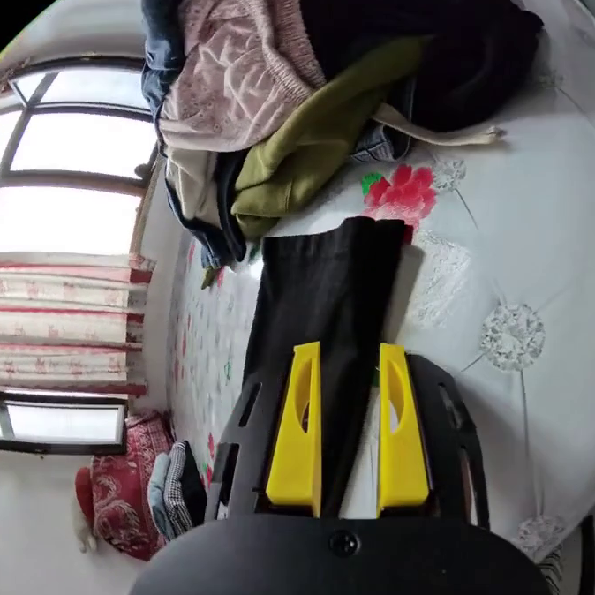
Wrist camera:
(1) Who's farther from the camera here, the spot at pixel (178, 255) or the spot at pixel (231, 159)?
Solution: the spot at pixel (178, 255)
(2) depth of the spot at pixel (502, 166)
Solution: approximately 114 mm
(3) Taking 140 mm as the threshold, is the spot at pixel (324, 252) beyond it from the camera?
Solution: yes
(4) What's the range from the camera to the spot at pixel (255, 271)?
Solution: approximately 417 mm
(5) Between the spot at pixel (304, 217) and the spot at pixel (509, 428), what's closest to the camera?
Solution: the spot at pixel (509, 428)
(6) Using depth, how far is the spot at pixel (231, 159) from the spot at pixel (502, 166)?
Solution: approximately 366 mm
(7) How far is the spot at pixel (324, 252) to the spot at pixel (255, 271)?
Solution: approximately 209 mm
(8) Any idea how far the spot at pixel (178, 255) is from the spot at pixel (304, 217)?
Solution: approximately 1695 mm
